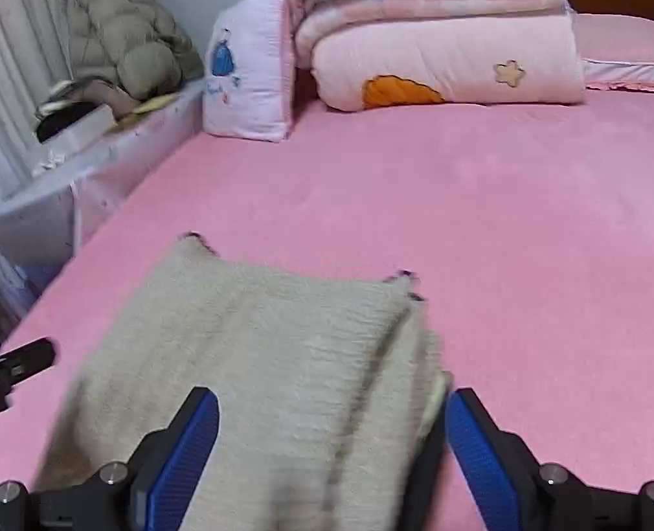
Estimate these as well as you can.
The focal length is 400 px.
Operator: Need depth of the surface at x=537, y=422 from the camera. [cm] No need to be exact. Spell it out.
Robot: twenty-six centimetres
Operator: Can you see whether the surface at x=485, y=21 or the surface at x=265, y=386 is farther from the camera?
Robot: the surface at x=485, y=21
Operator: Let me know the depth of the surface at x=121, y=489. [cm] No need to be exact. Spell it out.
Robot: seven centimetres
Operator: Tell me which of the surface at x=552, y=391 and the surface at x=501, y=153 sits nearer to the lens.
Robot: the surface at x=552, y=391
Operator: Depth estimate for the surface at x=349, y=422, please. [cm] No need to be exact. Spell it out.
Robot: twenty centimetres
Operator: Checking: how far is the surface at x=485, y=21 from the surface at x=537, y=422, in cm? No need to be exact. Spell it out.
Robot: seventy-eight centimetres
Operator: Can you measure the surface at x=265, y=386 to the surface at x=121, y=489, in cm? No need to be exact. Spell it out.
Robot: seventeen centimetres
